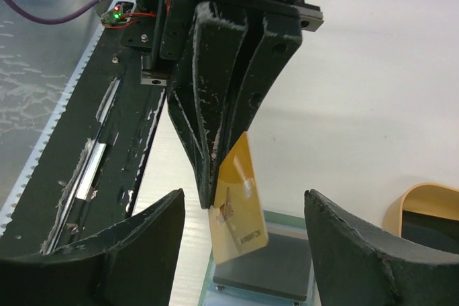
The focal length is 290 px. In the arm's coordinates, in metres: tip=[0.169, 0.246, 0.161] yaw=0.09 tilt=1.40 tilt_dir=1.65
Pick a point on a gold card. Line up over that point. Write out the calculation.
Gold card: at (237, 224)
Spot straight below the gripper: (243, 194)
Offset right in the picture ≈ -0.003 m
Offset up in the picture ≈ -0.012 m
Picture right, in the arm's axes = (cos(yaw), sin(yaw)) = (cos(0.09), sin(0.09)) = (0.996, 0.090)
Picture up, in the arm's axes = (-sin(yaw), cos(yaw)) = (-0.090, 0.996)
Move = offset right × picture right + offset up × picture up = -0.003 × (0.996, 0.090) + (-0.012) × (-0.090, 0.996) = (-0.002, -0.012) m
Target = tip + move = (0.169, 0.246) + (-0.002, -0.012) = (0.167, 0.234) m
Distance to move = √((-0.002)² + (-0.012)²) = 0.012 m
Lined up to begin with (within 0.02 m)? 0.012 < 0.02, so yes
